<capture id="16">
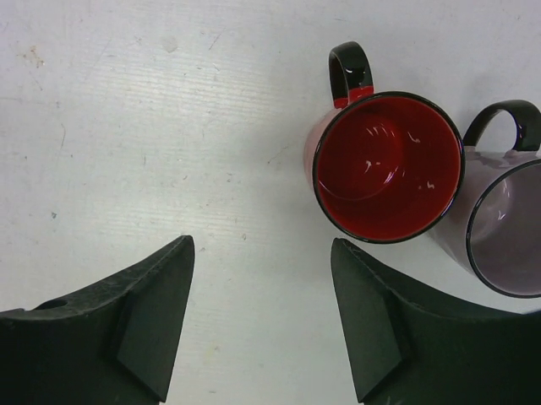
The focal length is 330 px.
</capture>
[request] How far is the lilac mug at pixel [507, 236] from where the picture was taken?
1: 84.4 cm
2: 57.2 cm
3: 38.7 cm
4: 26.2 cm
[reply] 4
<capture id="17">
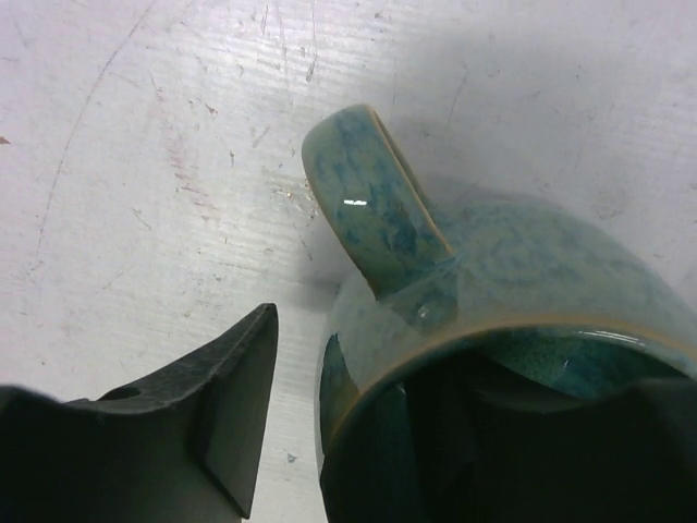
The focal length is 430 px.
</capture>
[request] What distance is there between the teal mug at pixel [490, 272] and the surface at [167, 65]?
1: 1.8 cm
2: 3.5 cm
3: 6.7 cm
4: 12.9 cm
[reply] 4
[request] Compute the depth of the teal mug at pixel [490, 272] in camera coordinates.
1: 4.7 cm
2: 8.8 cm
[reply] 2
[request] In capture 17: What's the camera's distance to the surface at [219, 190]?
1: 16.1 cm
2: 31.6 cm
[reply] 1
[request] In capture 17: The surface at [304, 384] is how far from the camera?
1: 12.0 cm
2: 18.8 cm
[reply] 2
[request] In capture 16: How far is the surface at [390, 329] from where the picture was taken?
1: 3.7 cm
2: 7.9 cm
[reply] 2
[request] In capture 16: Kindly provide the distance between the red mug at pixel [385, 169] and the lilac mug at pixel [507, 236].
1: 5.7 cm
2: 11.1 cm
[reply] 2
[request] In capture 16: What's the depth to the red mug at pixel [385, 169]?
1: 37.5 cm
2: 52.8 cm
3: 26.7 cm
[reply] 3
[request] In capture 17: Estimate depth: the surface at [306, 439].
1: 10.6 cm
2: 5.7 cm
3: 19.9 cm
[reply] 3
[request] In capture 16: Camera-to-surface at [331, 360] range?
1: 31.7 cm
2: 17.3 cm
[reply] 1
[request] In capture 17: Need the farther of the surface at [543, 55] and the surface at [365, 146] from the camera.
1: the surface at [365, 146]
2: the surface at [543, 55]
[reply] 2
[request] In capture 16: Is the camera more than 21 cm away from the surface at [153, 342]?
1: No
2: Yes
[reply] 1
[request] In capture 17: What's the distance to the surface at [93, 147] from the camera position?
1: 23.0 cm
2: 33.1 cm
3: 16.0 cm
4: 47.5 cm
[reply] 3
